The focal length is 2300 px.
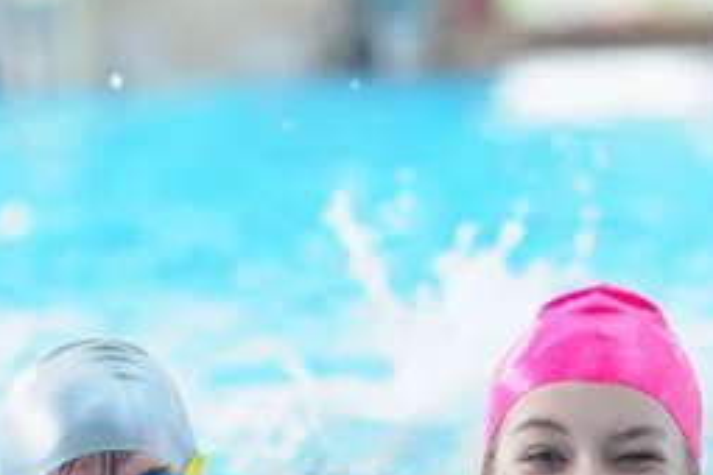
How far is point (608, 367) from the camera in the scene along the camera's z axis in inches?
137

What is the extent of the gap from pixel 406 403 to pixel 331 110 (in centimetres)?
951

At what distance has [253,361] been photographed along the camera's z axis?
7.35 metres

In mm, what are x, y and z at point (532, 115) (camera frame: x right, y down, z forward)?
(1095, -757, 14331)

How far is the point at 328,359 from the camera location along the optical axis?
7279 millimetres

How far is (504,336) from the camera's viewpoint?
22.5 feet

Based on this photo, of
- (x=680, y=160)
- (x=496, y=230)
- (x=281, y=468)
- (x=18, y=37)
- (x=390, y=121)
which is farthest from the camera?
(x=18, y=37)

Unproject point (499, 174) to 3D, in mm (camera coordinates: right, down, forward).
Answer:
(694, -307, 11225)

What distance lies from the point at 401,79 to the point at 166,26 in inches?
98.3

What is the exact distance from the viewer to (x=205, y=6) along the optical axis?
2099cm

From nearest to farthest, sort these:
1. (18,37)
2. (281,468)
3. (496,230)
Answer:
(281,468), (496,230), (18,37)

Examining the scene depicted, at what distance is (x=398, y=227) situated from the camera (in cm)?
988

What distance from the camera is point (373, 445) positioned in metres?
5.92

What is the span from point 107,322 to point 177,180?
13.5ft

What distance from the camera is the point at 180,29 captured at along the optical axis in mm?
21070

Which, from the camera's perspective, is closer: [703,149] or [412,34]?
[703,149]

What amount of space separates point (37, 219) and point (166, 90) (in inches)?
309

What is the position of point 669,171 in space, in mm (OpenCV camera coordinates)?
(1575, -333, 11549)

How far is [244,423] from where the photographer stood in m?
6.31

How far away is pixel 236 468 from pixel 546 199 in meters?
5.29

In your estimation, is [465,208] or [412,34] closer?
[465,208]

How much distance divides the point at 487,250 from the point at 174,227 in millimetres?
1856

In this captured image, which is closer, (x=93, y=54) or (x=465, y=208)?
(x=465, y=208)
